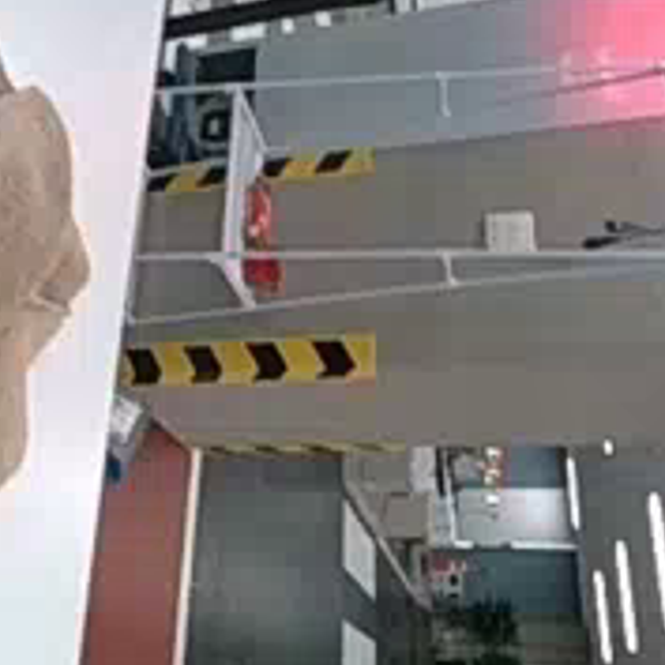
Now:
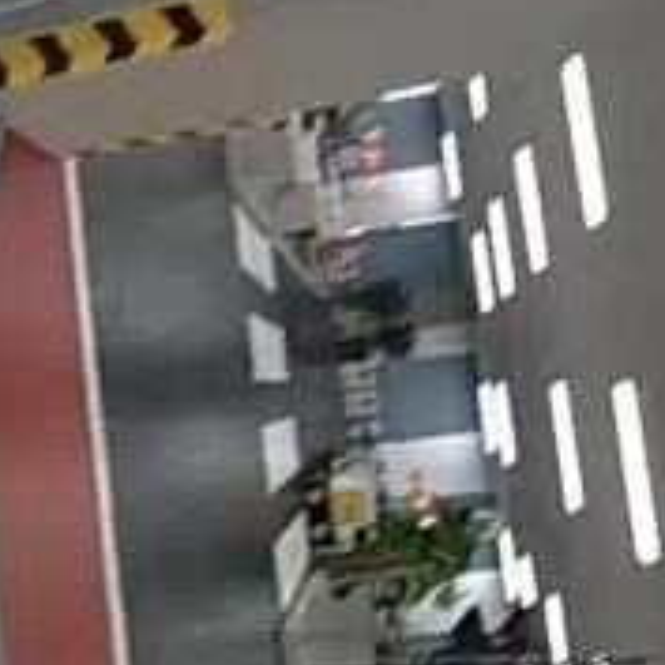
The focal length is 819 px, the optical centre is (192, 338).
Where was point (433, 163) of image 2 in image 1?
[556, 487]
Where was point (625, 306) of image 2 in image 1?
out of view
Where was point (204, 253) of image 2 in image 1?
[309, 547]
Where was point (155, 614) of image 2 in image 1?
out of view
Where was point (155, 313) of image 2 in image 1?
[251, 611]
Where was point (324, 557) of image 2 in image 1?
out of view
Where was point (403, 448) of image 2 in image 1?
out of view
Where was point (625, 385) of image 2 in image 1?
out of view
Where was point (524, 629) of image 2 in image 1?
out of view
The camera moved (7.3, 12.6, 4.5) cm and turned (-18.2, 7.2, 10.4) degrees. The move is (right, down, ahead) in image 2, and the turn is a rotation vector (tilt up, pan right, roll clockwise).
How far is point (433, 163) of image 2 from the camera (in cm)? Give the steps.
In image 1: (556, 487)
Lens distortion: small
Without the rotation = (556, 487) rotated by (18.2, -7.2, -10.4) degrees = (437, 168)
Shift in y = 168 − 163 = 5 px, too small to triangulate
Depth ≈ 1136.1 cm
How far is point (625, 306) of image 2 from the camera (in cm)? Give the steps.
In image 1: out of view, so can't triangulate
Depth ≈ 552.3 cm
